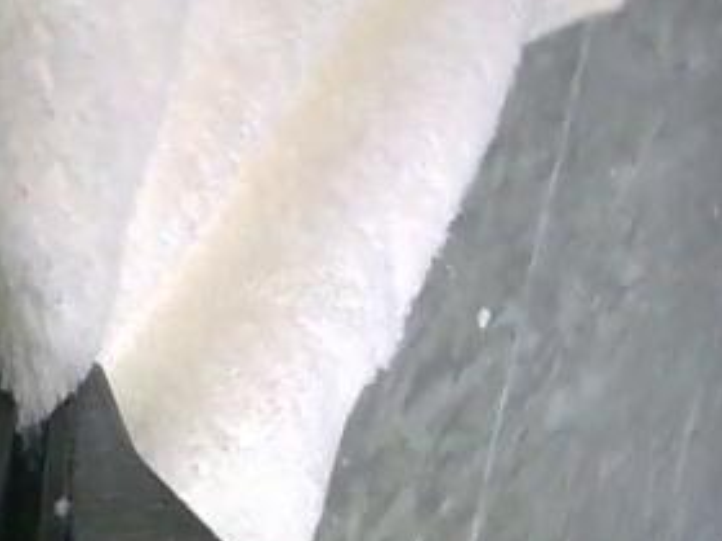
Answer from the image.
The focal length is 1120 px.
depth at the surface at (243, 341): 209 mm.
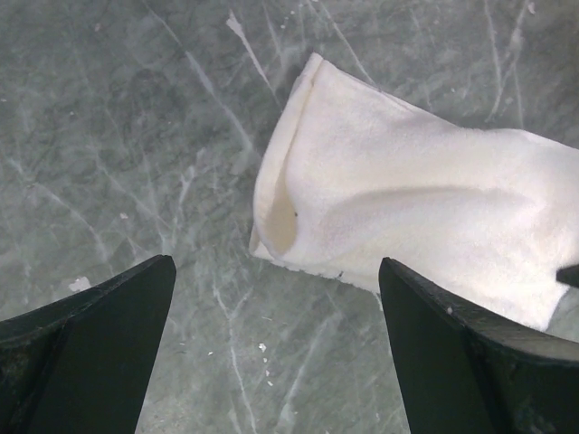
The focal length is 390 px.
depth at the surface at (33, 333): 76 mm.
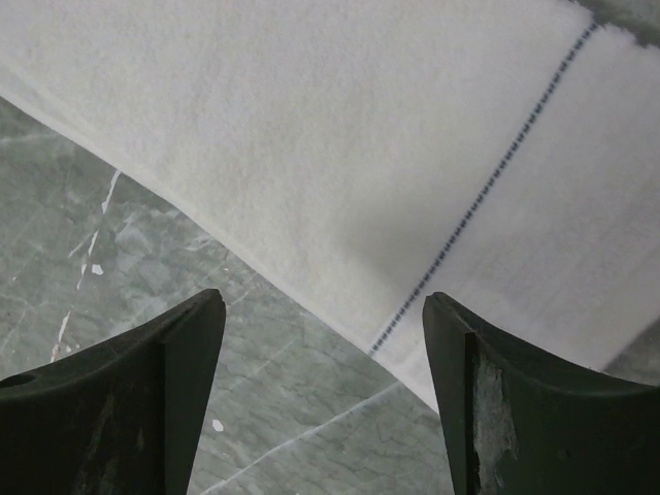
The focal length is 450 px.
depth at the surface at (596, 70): 154 mm.
